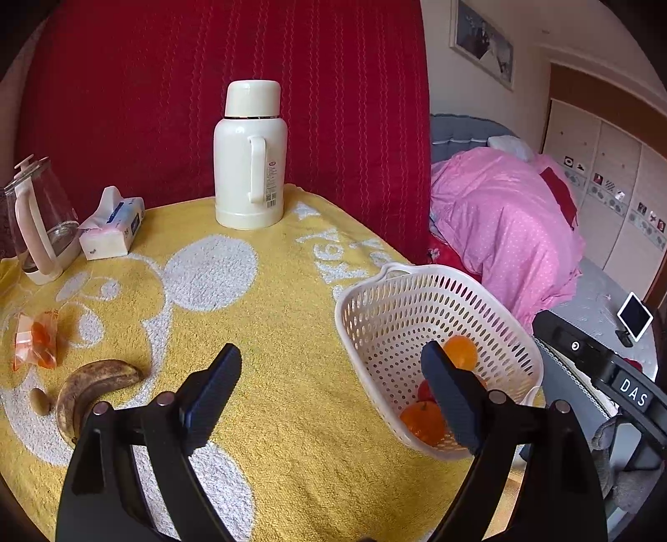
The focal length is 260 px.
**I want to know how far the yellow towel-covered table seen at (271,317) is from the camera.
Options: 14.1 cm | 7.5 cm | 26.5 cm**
26.5 cm

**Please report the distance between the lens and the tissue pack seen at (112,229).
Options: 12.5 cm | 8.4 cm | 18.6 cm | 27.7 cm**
27.7 cm

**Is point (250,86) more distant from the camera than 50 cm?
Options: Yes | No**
No

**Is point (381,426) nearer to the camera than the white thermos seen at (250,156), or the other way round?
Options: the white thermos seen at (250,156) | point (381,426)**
point (381,426)

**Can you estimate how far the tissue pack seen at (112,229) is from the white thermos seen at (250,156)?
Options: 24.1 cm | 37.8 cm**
24.1 cm

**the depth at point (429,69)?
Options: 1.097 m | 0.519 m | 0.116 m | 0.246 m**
1.097 m

